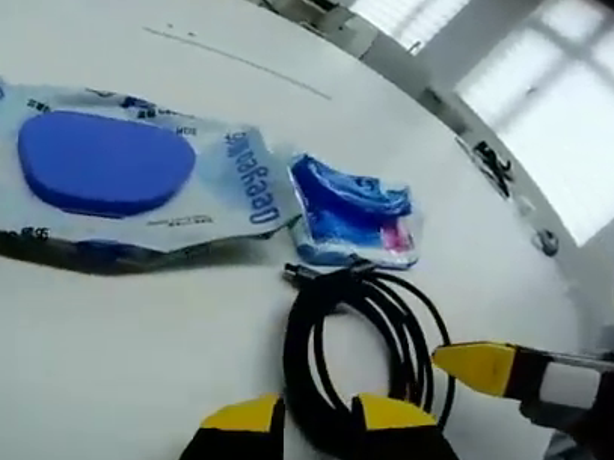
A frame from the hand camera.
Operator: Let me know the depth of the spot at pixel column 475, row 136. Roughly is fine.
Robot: It's about 94 in away.
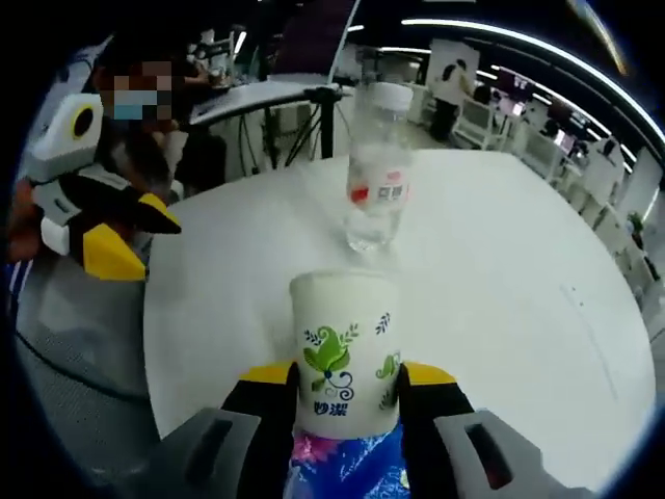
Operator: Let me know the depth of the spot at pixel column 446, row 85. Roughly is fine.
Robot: It's about 75 in away.
